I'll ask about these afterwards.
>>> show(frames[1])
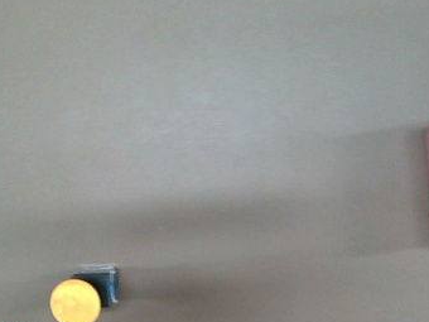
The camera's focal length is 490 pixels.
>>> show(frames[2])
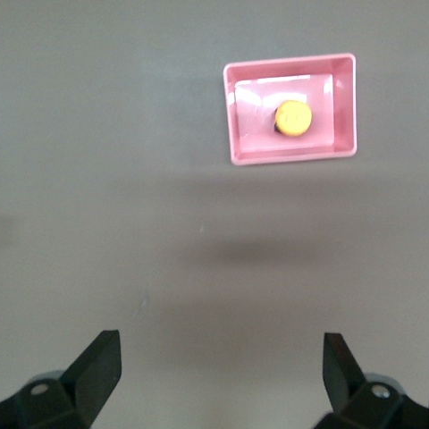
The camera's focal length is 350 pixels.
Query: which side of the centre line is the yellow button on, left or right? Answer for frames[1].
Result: left
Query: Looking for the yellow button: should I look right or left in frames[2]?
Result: right
